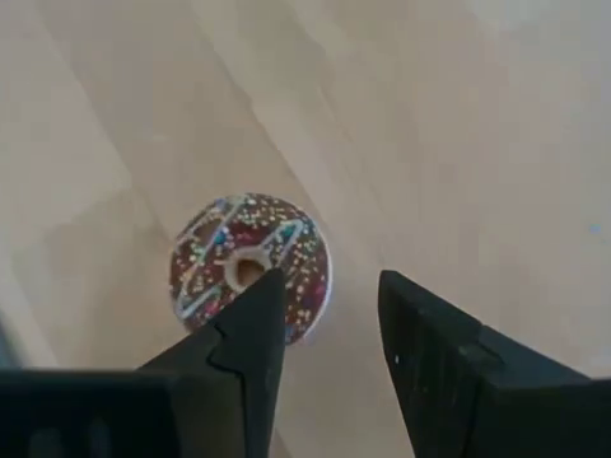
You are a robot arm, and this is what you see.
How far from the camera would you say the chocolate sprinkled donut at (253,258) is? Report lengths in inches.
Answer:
About 5in from the camera.
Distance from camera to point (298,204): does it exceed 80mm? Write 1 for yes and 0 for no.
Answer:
1
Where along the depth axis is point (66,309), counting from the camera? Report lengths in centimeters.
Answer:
13cm from the camera.
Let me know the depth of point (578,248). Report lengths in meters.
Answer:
0.14m from the camera.
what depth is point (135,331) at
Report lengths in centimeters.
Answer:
That's 13cm.
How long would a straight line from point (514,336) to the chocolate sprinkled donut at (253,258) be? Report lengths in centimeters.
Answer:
Looks like 9cm.
